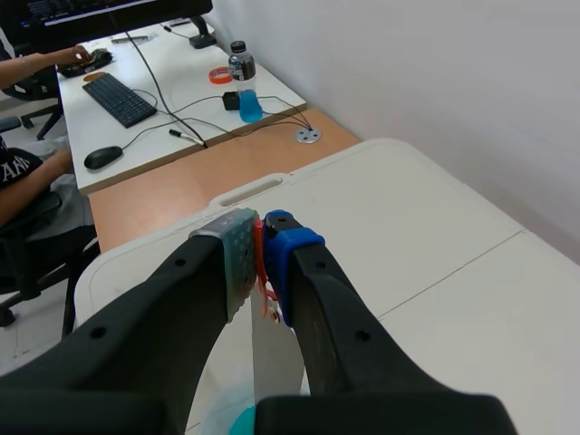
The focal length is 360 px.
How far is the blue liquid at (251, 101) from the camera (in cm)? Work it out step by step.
Physical span ≈ 9.3 cm
Edge pixels: (251, 90), (251, 122)
Apparent span = 122 − 90 = 32 px
Distance from the camera = focal length × physical span / apparent span = 360 × 9.3 / 32 = 104.6 cm
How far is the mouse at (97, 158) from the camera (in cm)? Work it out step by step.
Physical span ≈ 10.2 cm
Edge pixels: (85, 165), (120, 148)
Apparent span = √((120 − 85)² + (165 − 148)²) = 39 px
Distance from the camera = focal length × physical span / apparent span = 360 × 10.2 / 39 = 94.2 cm
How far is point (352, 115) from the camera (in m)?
0.944
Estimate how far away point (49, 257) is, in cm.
112.5
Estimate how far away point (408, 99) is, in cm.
73.9
